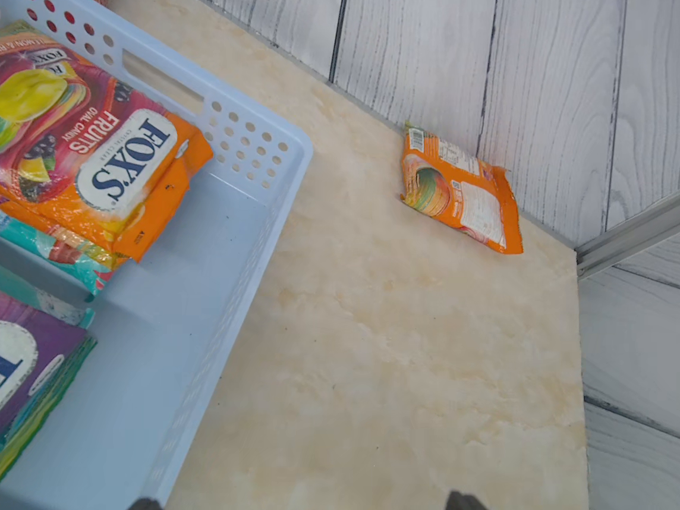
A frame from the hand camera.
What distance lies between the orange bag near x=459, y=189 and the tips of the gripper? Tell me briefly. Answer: 44 centimetres.
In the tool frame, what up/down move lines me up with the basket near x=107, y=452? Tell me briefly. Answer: It's 12 centimetres down.
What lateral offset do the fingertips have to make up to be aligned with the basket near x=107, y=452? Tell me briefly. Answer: 13 centimetres left to line up with the basket.
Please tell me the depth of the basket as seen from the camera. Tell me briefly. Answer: Looks like 25 centimetres.
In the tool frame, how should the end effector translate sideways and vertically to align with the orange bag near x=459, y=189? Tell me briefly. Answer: Shift 17 centimetres right and 4 centimetres down.
